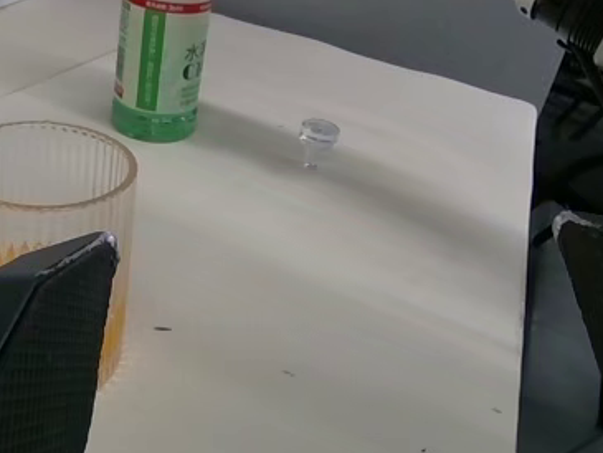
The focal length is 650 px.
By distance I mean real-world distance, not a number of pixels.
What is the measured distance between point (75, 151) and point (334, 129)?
0.25 metres

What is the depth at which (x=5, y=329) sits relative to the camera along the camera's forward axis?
0.217 feet

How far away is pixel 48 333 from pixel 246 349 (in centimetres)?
23.4

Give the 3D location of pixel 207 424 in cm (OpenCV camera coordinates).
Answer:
(-3.8, 7.8, 26.3)

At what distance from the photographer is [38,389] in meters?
0.07

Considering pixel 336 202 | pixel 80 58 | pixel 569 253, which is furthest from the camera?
pixel 80 58

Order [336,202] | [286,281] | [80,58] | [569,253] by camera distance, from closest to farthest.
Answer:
[569,253] < [286,281] < [336,202] < [80,58]

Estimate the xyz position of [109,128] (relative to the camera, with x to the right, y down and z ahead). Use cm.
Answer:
(-13.8, -7.0, 45.7)

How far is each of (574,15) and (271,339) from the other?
0.733 ft

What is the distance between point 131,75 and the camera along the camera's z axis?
440mm

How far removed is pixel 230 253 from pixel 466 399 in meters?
0.14

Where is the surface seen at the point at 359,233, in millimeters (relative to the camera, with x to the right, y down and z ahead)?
(35, 4, 410)

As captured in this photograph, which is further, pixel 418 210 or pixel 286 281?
pixel 418 210

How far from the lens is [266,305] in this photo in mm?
333

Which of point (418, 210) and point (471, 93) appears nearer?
point (418, 210)

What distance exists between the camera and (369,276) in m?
0.37

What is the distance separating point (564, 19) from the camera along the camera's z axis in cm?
33.4

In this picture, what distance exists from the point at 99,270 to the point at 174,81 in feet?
1.21

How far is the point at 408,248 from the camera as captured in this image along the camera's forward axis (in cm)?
40.9

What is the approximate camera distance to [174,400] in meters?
0.27

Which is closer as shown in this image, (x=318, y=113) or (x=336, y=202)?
(x=336, y=202)

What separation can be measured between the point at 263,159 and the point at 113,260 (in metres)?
0.37

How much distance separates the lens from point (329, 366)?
30.6 cm
